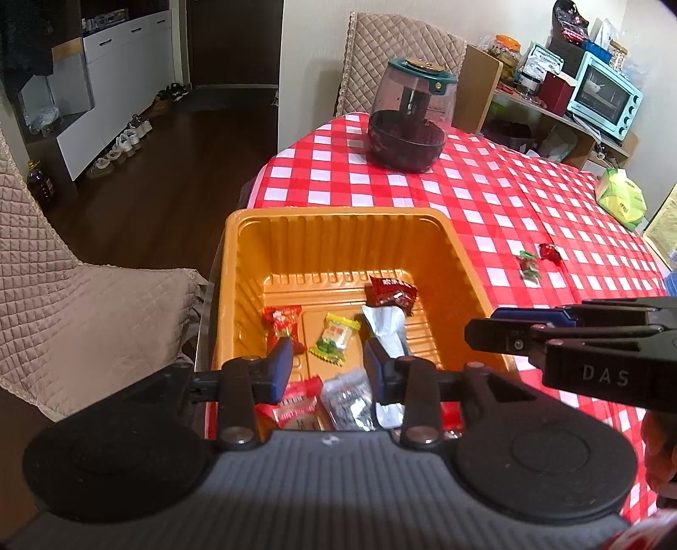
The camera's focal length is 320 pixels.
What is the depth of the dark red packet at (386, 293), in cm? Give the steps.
True size ≈ 4.9 cm
Edge pixels: (369, 289), (416, 300)
Apparent size = √((416 - 369)² + (300 - 289)²) = 48 px
Distance = focal length · true size / apparent size = 320 · 4.9 / 48 = 32.7 cm
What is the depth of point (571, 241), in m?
0.430
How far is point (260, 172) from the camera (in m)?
0.436
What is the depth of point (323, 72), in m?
1.195
